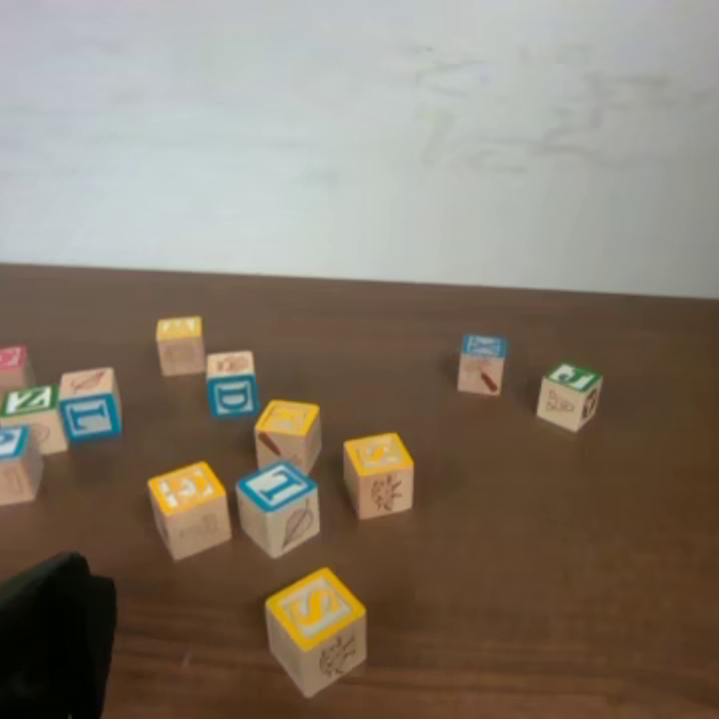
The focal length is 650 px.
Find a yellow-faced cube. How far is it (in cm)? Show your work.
Pixel: (316, 612)
Edge pixels: (289, 587), (346, 671)
Apparent size = √((346 - 289)² + (671 - 587)²) = 102 px
Actual size ≈ 4.2 cm
Depth = focal length × actual size / apparent size = 650 × 4.2 / 102 = 26.8 cm
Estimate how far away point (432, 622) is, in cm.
29.5
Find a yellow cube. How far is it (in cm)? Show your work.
Pixel: (378, 458)
Edge pixels: (371, 436), (387, 512)
Apparent size = √((387 - 371)² + (512 - 436)²) = 78 px
Actual size ≈ 4.2 cm
Depth = focal length × actual size / apparent size = 650 × 4.2 / 78 = 35.0 cm
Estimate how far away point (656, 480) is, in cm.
38.9
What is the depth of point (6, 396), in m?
0.383
